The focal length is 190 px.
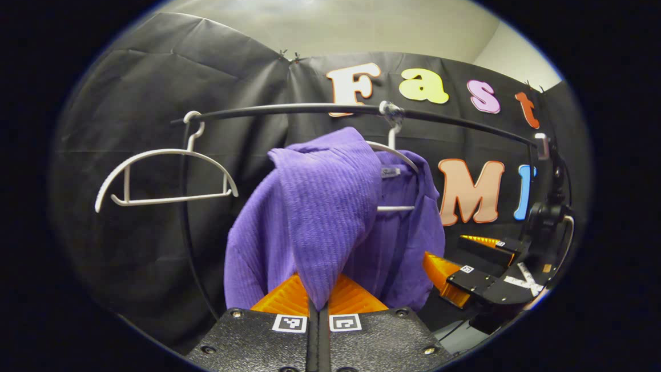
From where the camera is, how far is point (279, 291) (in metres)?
0.094

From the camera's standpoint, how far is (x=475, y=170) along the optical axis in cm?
56.8

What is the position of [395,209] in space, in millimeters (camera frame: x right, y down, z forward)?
(102, 42, 272)

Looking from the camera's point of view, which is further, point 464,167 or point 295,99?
point 295,99

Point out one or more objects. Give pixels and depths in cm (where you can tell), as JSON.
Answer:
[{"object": "black rail", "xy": [297, 110], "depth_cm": 25.6}, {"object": "purple corduroy jacket", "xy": [320, 214], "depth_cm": 11.5}, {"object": "empty white hanger", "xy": [165, 174]}]

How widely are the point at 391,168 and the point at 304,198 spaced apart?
0.638 ft

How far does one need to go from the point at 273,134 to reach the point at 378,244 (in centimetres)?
72.3

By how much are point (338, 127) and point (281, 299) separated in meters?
0.777

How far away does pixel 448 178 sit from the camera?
0.605m

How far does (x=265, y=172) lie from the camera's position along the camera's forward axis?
0.736 m

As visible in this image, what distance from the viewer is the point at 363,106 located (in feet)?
0.850

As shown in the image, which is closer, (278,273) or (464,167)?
(278,273)

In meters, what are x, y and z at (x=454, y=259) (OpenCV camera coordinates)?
(0.526, 0.348, 0.578)

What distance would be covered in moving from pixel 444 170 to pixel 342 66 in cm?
77.8

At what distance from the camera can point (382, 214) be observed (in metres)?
0.277

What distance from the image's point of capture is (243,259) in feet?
0.465

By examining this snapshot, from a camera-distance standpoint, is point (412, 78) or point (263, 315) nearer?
point (263, 315)

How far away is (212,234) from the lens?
484 millimetres
